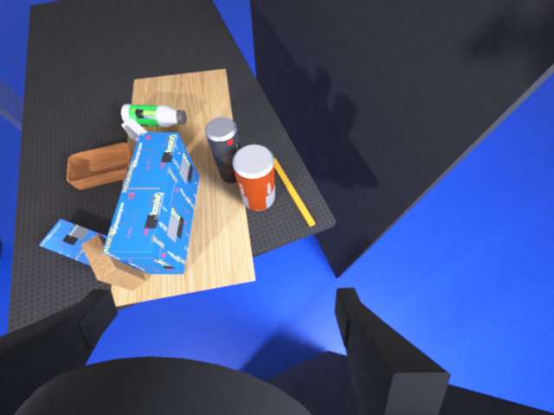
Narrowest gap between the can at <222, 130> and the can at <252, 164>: 19 mm
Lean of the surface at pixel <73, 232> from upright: 90°
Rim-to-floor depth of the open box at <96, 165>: 23 mm
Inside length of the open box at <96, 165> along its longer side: 115 mm
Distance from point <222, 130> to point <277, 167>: 159 mm
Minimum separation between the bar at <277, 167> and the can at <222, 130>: 58 mm
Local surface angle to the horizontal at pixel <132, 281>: 90°
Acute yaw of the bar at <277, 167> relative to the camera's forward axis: 26°
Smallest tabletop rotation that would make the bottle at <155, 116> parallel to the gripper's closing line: 3°
